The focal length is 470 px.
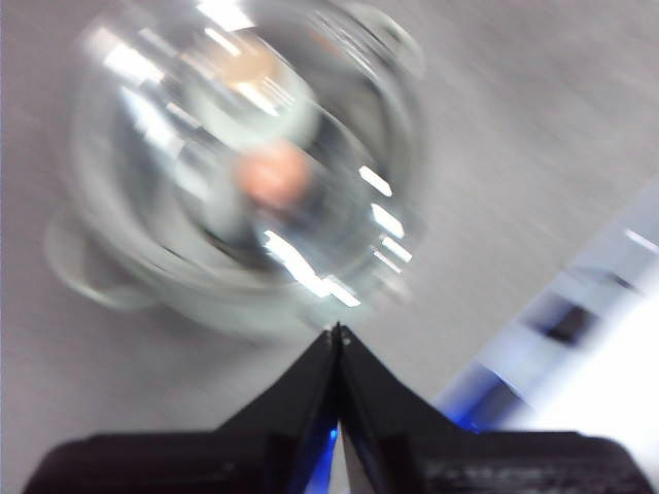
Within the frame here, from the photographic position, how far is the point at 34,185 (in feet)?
1.456

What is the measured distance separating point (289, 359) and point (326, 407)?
0.315 m

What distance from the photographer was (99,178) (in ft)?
0.995

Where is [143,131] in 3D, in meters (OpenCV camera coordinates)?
(-0.142, -0.086, 0.346)

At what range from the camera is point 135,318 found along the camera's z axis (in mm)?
409

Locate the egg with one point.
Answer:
(273, 174)

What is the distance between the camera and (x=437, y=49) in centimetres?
54.0

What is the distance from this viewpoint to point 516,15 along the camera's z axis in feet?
1.870

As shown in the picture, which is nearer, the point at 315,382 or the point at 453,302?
the point at 315,382

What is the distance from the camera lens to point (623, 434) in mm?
413

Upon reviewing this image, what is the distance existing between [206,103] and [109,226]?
9.8 centimetres

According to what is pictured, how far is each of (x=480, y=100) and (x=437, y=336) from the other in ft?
0.892

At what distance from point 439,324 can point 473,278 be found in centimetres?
5.9

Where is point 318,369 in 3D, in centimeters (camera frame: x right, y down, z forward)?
(-0.4, 2.7, 10.2)

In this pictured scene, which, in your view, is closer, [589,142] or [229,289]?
[229,289]

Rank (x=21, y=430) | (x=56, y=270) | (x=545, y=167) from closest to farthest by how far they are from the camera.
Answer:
(x=21, y=430), (x=56, y=270), (x=545, y=167)

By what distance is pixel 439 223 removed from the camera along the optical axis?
0.469 m

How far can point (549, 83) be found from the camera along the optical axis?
0.541 metres

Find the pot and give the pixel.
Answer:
[124, 277]
